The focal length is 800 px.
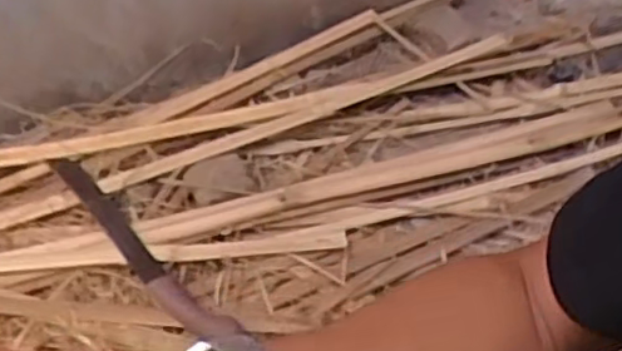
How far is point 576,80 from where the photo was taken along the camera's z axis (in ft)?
4.034

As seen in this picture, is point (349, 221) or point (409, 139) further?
point (409, 139)

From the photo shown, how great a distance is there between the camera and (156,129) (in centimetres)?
116.3

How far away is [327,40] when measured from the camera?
1283 millimetres

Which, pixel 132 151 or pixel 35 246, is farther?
pixel 132 151

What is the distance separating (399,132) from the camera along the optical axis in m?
1.193

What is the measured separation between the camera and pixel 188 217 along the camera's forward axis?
1051 millimetres

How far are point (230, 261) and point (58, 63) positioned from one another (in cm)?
39.5

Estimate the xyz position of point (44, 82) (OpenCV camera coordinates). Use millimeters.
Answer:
(-389, -136, 1165)

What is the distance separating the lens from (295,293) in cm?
101.0

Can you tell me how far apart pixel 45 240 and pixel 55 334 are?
0.526ft

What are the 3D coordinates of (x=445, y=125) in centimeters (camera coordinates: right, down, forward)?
(20.3, -7.4, 120.7)

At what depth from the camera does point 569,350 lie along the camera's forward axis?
444 mm

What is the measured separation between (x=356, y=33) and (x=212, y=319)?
0.565 m

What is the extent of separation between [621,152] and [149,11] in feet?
2.276

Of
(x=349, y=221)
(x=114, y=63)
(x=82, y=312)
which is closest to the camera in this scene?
(x=82, y=312)

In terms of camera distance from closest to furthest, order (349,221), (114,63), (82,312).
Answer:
(82,312) → (349,221) → (114,63)

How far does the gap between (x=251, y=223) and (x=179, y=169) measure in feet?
0.433

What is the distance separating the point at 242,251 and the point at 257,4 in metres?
0.409

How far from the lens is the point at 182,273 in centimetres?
102.0

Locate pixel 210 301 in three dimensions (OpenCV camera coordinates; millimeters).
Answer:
(-128, 160, 1010)

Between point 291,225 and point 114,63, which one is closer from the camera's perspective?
point 291,225

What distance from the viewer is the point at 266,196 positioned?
3.521 feet
